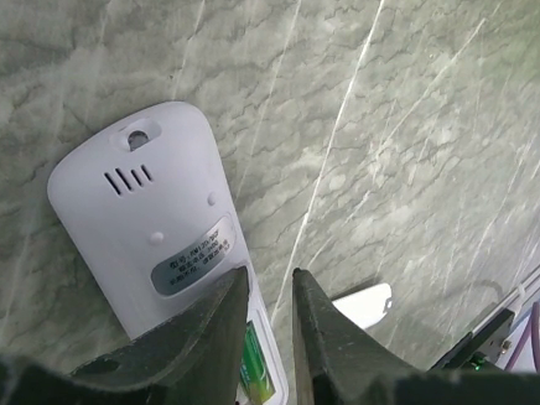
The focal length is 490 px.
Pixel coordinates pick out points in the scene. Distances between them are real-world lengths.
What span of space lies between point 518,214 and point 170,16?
362mm

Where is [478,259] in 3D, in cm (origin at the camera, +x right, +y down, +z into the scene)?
(16.1, 4.4, 36.5)

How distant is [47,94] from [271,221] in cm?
9.1

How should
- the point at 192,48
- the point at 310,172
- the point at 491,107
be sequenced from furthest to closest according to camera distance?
the point at 491,107 → the point at 310,172 → the point at 192,48

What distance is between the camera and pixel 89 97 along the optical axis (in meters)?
0.12

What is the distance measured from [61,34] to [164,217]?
49 millimetres

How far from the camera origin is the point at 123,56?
0.12 m

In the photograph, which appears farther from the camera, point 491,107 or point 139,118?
point 491,107

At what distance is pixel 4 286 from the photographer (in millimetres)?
120

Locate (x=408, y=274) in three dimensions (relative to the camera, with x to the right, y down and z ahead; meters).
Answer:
(0.082, 0.043, 0.285)

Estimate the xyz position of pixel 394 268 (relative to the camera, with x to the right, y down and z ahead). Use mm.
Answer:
(70, 37, 267)

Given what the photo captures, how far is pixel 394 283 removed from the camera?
0.28 metres

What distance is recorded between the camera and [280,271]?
0.20 m

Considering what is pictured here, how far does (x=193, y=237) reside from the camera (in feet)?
0.44

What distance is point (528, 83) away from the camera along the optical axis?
306mm

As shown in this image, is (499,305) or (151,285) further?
(499,305)

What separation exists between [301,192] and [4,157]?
105mm

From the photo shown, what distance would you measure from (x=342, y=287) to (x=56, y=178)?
15.4 centimetres

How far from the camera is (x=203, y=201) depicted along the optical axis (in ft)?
0.44

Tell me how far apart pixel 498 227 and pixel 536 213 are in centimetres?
9.3

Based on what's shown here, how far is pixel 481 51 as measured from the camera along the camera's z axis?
0.25 metres

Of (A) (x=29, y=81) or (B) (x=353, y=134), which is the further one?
(B) (x=353, y=134)

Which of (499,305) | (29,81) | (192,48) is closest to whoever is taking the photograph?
(29,81)
